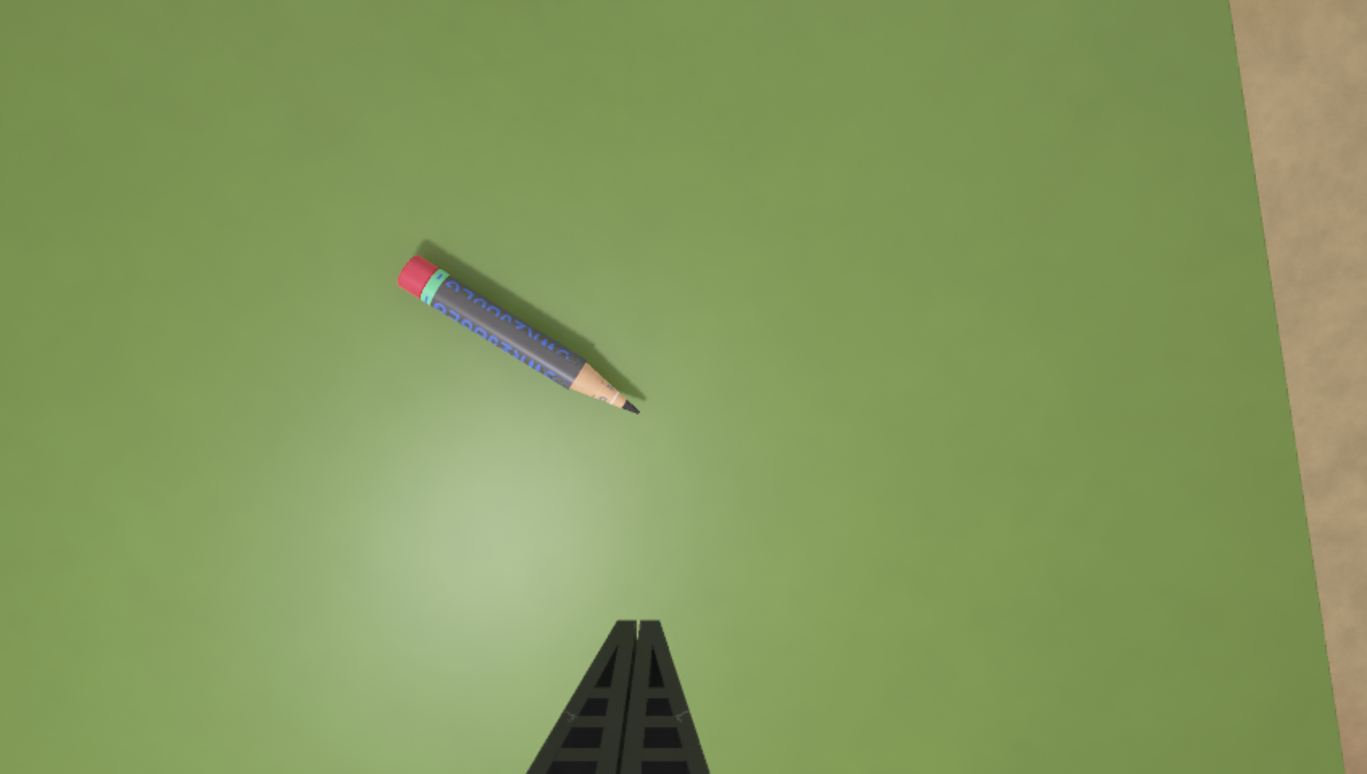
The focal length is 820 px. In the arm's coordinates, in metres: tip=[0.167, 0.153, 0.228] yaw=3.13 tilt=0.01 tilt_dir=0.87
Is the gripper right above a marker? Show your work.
Marker: at (506, 331)
Going straight down, the gripper lands at: (672, 351)
Error right in the image ~ -0.081 m
Error up in the image ~ 0.014 m
Image right, in the arm's axes = (cos(yaw), sin(yaw)) = (cos(3.13), sin(3.13)) = (-1.000, 0.012)
Image up, in the arm's axes = (-sin(yaw), cos(yaw)) = (-0.012, -1.000)
Move = error right * image right + error up * image up = -0.081 * (-1.000, 0.012) + 0.014 * (-0.012, -1.000) = (0.081, -0.015) m
Target = tip + move = (0.167, 0.153) + (0.081, -0.015) = (0.248, 0.138) m
Length of the move = sqrt(0.081**2 + (-0.015)**2) = 0.082 m
Lined up (within 0.02 m)? 0.082 >= 0.02, so no
